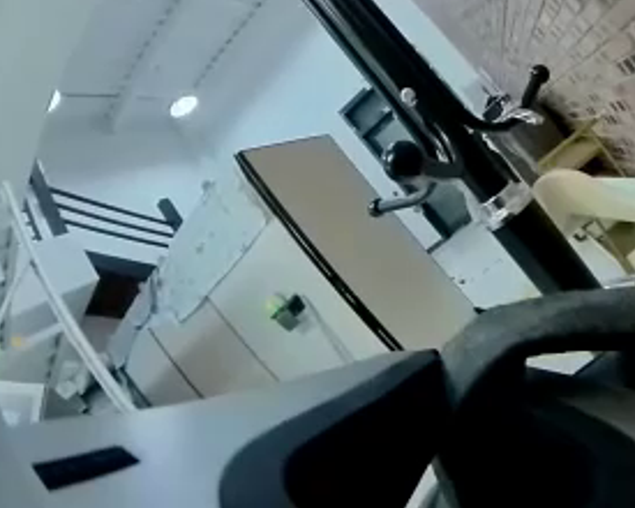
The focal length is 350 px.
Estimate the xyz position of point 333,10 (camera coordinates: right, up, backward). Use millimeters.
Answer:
(0, 193, -247)

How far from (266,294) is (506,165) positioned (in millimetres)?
1782

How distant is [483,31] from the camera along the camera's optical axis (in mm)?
1704

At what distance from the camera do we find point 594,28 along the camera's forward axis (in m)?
0.555

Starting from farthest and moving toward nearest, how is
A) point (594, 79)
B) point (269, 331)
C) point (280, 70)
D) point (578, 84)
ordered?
point (280, 70) > point (269, 331) > point (578, 84) > point (594, 79)

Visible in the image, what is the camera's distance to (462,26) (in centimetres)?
221.9

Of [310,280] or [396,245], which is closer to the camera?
[310,280]

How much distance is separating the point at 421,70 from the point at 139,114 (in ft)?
22.338

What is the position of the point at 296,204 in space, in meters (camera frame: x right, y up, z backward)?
(-0.107, 0.243, -1.804)

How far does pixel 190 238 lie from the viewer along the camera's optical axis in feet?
7.001

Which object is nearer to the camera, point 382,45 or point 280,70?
point 382,45

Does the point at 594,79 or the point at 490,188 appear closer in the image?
the point at 490,188

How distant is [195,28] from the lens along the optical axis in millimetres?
4924

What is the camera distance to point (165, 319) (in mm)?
2628

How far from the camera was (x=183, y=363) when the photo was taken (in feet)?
8.973

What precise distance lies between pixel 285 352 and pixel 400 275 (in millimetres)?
763

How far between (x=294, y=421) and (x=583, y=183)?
0.265m

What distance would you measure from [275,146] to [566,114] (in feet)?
5.348

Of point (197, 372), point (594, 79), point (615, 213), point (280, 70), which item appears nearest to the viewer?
point (615, 213)

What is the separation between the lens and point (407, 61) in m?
0.233

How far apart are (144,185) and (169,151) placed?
916 mm

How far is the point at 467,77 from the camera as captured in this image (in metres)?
3.895

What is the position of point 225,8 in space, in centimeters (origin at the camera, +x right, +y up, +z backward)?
(-168.6, 357.8, -480.8)
